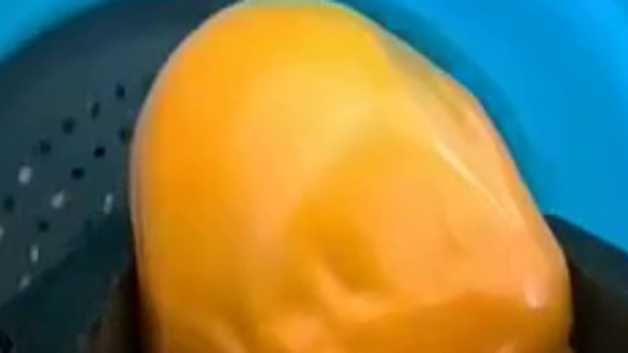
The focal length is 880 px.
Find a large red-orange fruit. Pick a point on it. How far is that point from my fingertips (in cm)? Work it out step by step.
Where the fingertips would meet: pixel (344, 246), depth ≈ 11.0 cm
Large red-orange fruit: pixel (338, 221), depth ≈ 8.1 cm
Forward = object depth - fingertip depth = 8.1 - 11.0 = -2.9 cm
Right of the fingertips ≈ -0.3 cm
Down from the fingertips ≈ -0.7 cm
Distance = √(forward² + right² + down²) = √((-2.9)² + (-0.3)² + (-0.7)²) = 3.0 cm
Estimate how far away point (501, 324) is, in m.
0.08
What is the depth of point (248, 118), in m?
0.09
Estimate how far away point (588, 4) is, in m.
0.16
